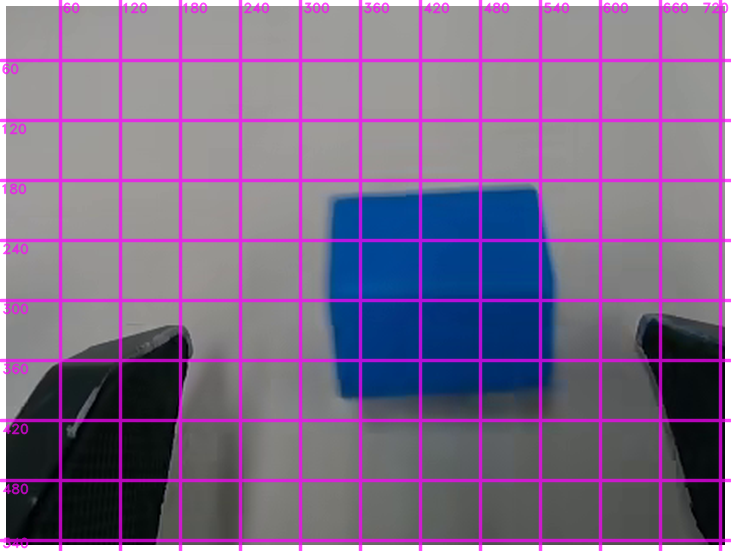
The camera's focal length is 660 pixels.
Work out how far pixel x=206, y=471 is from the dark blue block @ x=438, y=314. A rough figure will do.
4 cm.
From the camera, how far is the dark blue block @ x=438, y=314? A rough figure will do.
9 cm.
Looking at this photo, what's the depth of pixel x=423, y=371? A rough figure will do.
9 cm.
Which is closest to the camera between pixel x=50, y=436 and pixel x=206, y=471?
Pixel x=50, y=436.
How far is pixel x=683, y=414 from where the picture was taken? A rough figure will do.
9 cm.
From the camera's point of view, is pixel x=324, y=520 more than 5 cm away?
Yep.
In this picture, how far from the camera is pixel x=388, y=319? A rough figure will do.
9 cm.
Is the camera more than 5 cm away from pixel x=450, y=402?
Yep.
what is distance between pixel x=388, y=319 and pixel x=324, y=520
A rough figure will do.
3 cm.
